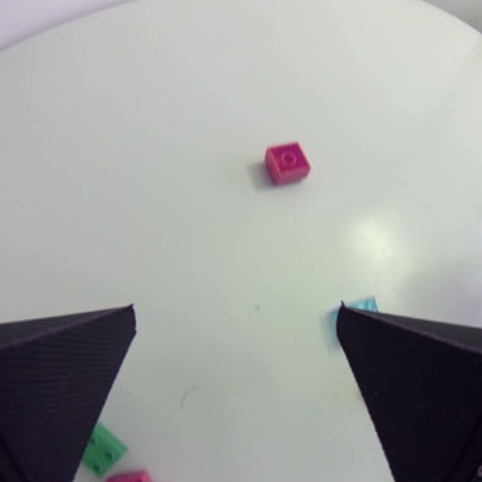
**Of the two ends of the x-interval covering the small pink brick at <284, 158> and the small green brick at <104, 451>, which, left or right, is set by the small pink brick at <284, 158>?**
right

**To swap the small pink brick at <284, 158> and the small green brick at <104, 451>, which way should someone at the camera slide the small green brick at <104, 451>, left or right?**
right

